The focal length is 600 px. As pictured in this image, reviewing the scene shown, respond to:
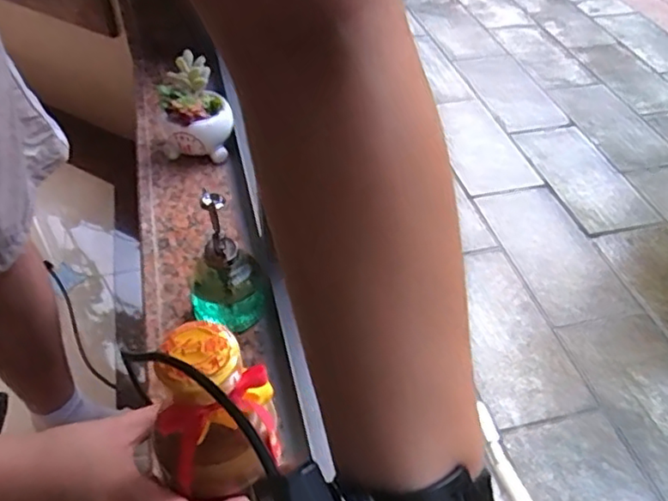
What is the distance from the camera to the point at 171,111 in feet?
2.482

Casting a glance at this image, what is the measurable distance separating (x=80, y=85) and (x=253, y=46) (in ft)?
3.982

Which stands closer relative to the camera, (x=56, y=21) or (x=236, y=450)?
(x=236, y=450)

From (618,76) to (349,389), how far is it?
7.584 feet

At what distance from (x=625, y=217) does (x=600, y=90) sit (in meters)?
0.573

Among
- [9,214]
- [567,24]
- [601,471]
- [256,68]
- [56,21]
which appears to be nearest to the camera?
[256,68]

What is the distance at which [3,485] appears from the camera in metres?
0.357

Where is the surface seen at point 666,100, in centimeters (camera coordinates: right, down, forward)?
(119.3, -53.7, 215.9)

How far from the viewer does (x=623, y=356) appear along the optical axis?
1.549m

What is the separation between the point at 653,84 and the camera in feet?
7.241

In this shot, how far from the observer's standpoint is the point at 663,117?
2124mm

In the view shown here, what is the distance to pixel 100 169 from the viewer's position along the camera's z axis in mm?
1310

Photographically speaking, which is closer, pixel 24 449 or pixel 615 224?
pixel 24 449

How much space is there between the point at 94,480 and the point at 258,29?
0.303 meters

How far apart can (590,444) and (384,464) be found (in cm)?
132.7

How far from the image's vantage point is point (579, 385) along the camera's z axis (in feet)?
4.890

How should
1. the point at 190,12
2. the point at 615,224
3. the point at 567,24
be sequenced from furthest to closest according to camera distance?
the point at 567,24
the point at 615,224
the point at 190,12

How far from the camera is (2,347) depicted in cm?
72.5

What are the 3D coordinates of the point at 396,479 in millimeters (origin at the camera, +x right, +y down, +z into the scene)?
(26, 94, 247)

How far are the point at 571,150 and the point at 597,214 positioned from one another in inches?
11.76

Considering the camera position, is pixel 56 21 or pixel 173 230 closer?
pixel 173 230

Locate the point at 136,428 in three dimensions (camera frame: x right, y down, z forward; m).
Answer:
(-0.137, 0.124, 0.420)

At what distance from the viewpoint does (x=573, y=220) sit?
1.842 m
